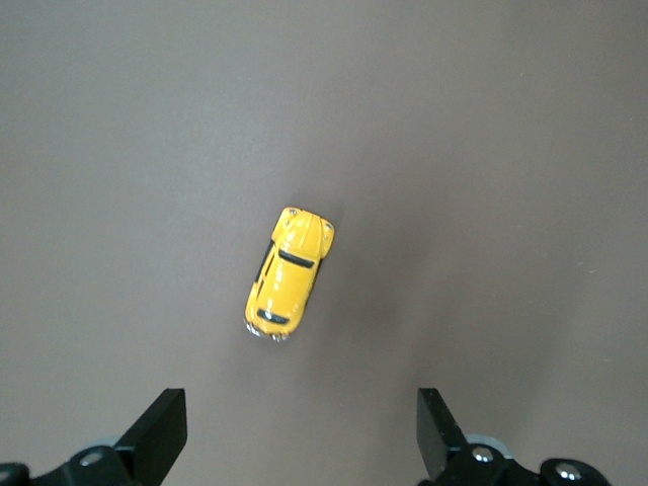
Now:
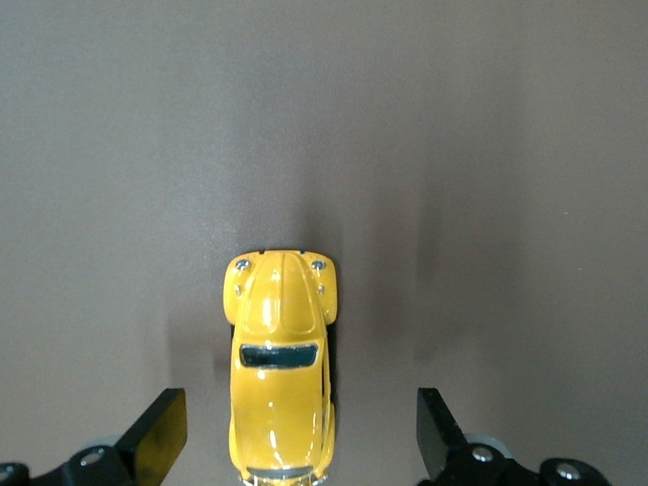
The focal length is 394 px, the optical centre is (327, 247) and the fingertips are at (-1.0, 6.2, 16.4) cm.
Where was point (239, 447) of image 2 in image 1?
[257, 295]
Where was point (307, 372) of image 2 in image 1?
[306, 271]
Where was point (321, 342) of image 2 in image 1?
[316, 262]
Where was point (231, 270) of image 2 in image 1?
[285, 212]
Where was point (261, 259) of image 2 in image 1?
[301, 213]
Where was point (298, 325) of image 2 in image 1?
[308, 249]
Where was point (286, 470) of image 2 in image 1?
[273, 314]
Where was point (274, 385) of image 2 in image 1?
[288, 270]
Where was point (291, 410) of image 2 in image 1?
[291, 284]
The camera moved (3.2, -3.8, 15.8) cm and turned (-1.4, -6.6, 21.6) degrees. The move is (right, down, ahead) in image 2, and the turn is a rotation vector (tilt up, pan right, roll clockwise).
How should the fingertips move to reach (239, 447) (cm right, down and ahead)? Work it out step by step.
In image 1: (257, 295)
Lens distortion: small
Without the rotation = (257, 295) rotated by (1.4, 6.6, -21.6) degrees = (323, 299)
Parallax in y = 299 - 447 = -148 px
Pixels from centre = 299 - 247 = 52 px
Depth = (focal length · move down - pixels from centre · move ahead) / parallax = (394 · (-3.8) - 52 · 15.8) / (-148) = (-1497.2 - 821.6) / (-148) = -2318.8 / (-148) = 15.7 cm
Right of the camera = (x - centre x) · depth / focal length = (239 - 327) · 15.7 / 394 = -3.5 cm
Down from the camera = (y - centre y) · depth / focal length = (447 - 247) · 15.7 / 394 = 8.0 cm
From the fingertips = (right, down, depth) - fingertips = (-3.5, 8.0, 15.7) - (-1.0, 6.2, 16.4) = (-2.5, 1.8, -0.7) cm
Is that point where the fingertips would close? maybe
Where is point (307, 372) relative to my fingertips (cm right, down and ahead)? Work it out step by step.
In image 1: (306, 271)
Lens distortion: small
Without the rotation = (306, 271) rotated by (1.4, 6.6, -21.6) degrees = (359, 259)
Parallax in y = 259 - 372 = -113 px
Pixels from centre = 259 - 247 = 12 px
Depth = (focal length · move down - pixels from centre · move ahead) / parallax = (394 · (-3.8) - 12 · 15.8) / (-113) = (-1497.2 - 189.6) / (-113) = -1686.8 / (-113) = 14.9 cm
Right of the camera = (x - centre x) · depth / focal length = (307 - 327) · 14.9 / 394 = -0.8 cm
Down from the camera = (y - centre y) · depth / focal length = (372 - 247) · 14.9 / 394 = 4.7 cm
From the fingertips = (right, down, depth) - fingertips = (-0.8, 4.7, 14.9) - (-1.0, 6.2, 16.4) = (0.2, -1.5, -1.5) cm
Is that point where the fingertips would close? maybe
